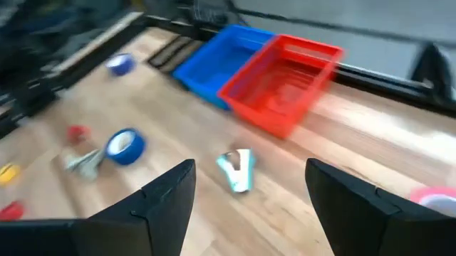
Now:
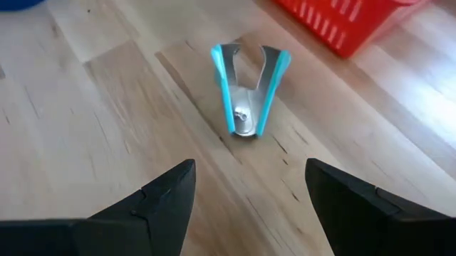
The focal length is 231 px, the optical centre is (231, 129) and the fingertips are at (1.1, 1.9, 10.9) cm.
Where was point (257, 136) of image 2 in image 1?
[248, 190]
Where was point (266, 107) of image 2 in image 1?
[247, 177]
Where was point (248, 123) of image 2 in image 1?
[241, 185]
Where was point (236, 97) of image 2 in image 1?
[233, 176]
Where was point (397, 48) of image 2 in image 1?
[309, 123]
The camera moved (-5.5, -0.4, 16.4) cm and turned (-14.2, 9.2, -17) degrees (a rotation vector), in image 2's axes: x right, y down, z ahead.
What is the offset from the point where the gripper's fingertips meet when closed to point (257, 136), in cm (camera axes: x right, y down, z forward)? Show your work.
Same point in image 1: (248, 190)
Lens distortion: small
With the camera's turn undone = (248, 190) rotated by (14.2, -9.2, 17) degrees = (201, 129)
Disparity in x = 201 - 257 = -56 px
Pixels from centre = 201 - 231 = -30 px
Depth = (focal length · move right - pixels from centre · move ahead) / disparity = (231 · (-5.5) - (-30) · 16.4) / (-56) = (-1270.5 - (-492)) / (-56) = -778.5 / (-56) = 13.9 cm
Right of the camera = (x - centre x) · depth / focal length = (257 - 231) · 13.9 / 231 = 1.6 cm
Down from the camera = (y - centre y) · depth / focal length = (136 - 129) · 13.9 / 231 = 0.4 cm
Offset = (right, down, depth) - fingertips = (1.6, 0.4, 13.9) - (1.1, 1.9, 10.9) = (0.5, -1.5, 3.0) cm
Would the fingertips close on that exact spot? no
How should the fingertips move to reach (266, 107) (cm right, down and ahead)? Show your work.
Same point in image 1: (247, 177)
Lens distortion: small
With the camera's turn undone = (247, 177) rotated by (14.2, -9.2, 17) degrees = (204, 117)
Disparity in x = 204 - 266 = -62 px
Pixels from centre = 204 - 231 = -27 px
Depth = (focal length · move right - pixels from centre · move ahead) / disparity = (231 · (-5.5) - (-27) · 16.4) / (-62) = (-1270.5 - (-442.8)) / (-62) = -827.7 / (-62) = 13.4 cm
Right of the camera = (x - centre x) · depth / focal length = (266 - 231) · 13.4 / 231 = 2.0 cm
Down from the camera = (y - centre y) · depth / focal length = (107 - 129) · 13.4 / 231 = -1.3 cm
Offset = (right, down, depth) - fingertips = (2.0, -1.3, 13.4) - (1.1, 1.9, 10.9) = (0.9, -3.2, 2.5) cm
Would the fingertips close on that exact spot? no
